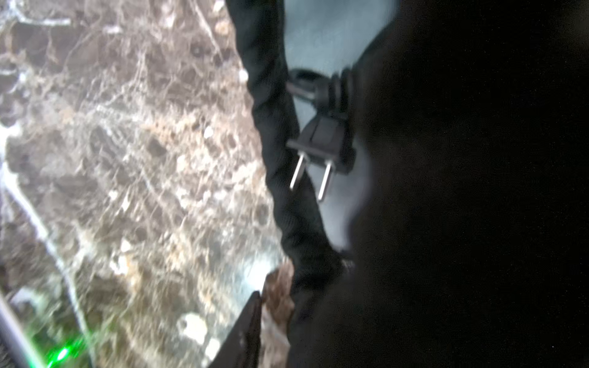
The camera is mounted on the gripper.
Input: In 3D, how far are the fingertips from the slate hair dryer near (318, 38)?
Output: 0.124 m
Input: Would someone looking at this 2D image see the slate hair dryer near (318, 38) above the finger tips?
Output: yes
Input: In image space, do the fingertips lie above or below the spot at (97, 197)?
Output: below
